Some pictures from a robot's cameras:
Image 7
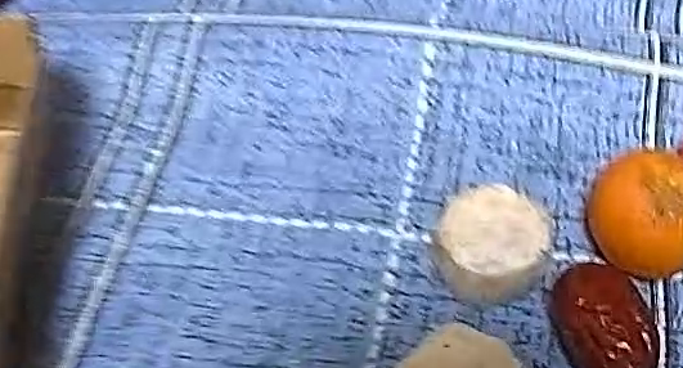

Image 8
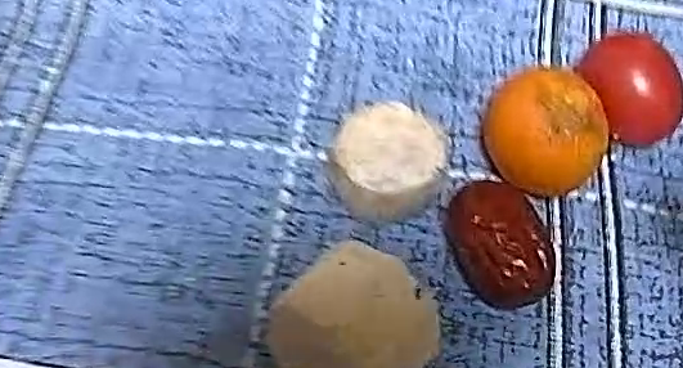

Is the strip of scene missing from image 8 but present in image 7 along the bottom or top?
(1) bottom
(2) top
2
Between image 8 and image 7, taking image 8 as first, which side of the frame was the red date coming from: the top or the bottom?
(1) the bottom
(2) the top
2
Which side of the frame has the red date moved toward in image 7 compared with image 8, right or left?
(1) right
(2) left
1
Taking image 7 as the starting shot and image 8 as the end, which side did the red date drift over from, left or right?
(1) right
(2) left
1
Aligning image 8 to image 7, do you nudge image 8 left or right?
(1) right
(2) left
1
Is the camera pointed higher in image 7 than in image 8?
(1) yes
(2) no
1
